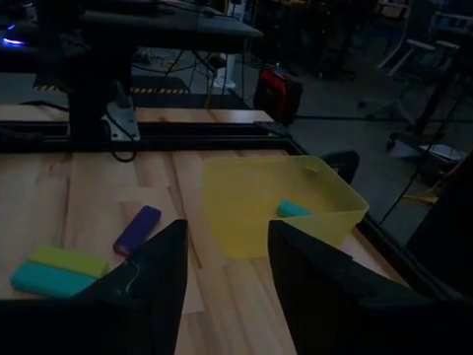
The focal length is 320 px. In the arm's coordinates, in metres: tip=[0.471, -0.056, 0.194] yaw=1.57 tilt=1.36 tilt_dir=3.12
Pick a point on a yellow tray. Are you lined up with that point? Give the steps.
Yellow tray: pixel (249, 183)
Where the gripper would land if lowered vertically: below the picture
Offset right in the picture ≈ 0.081 m
Offset up in the picture ≈ 0.304 m
Picture right, in the arm's axes = (cos(yaw), sin(yaw)) = (cos(1.57), sin(1.57)) = (0.001, 1.000)
Picture up, in the arm's axes = (-sin(yaw), cos(yaw)) = (-1.000, 0.001)
Move = offset right · picture right + offset up · picture up = 0.081 · (0.001, 1.000) + 0.304 · (-1.000, 0.001) = (-0.304, 0.081) m
Target = tip + move = (0.471, -0.056) + (-0.304, 0.081) = (0.167, 0.025) m
Distance to move = √((-0.304)² + 0.081²) = 0.315 m
Lined up (within 0.02 m)? 0.315 ≥ 0.02, so no
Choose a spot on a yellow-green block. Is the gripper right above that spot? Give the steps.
Yellow-green block: pixel (70, 260)
Where the gripper would land if lowered vertically: below the picture
Offset right in the picture ≈ -0.120 m
Offset up in the picture ≈ 0.143 m
Picture right, in the arm's axes = (cos(yaw), sin(yaw)) = (cos(1.57), sin(1.57)) = (0.001, 1.000)
Picture up, in the arm's axes = (-sin(yaw), cos(yaw)) = (-1.000, 0.001)
Move = offset right · picture right + offset up · picture up = -0.120 · (0.001, 1.000) + 0.143 · (-1.000, 0.001) = (-0.143, -0.120) m
Target = tip + move = (0.471, -0.056) + (-0.143, -0.120) = (0.328, -0.176) m
Distance to move = √((-0.143)² + (-0.120)²) = 0.187 m
Lined up (within 0.02 m)? 0.187 ≥ 0.02, so no
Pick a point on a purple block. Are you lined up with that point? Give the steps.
Purple block: pixel (131, 240)
Where the gripper would land if lowered vertically: below the picture
Offset right in the picture ≈ -0.066 m
Offset up in the picture ≈ 0.182 m
Picture right, in the arm's axes = (cos(yaw), sin(yaw)) = (cos(1.57), sin(1.57)) = (0.001, 1.000)
Picture up, in the arm's axes = (-sin(yaw), cos(yaw)) = (-1.000, 0.001)
Move = offset right · picture right + offset up · picture up = -0.066 · (0.001, 1.000) + 0.182 · (-1.000, 0.001) = (-0.182, -0.066) m
Target = tip + move = (0.471, -0.056) + (-0.182, -0.066) = (0.289, -0.122) m
Distance to move = √((-0.182)² + (-0.066)²) = 0.194 m
Lined up (within 0.02 m)? 0.194 ≥ 0.02, so no
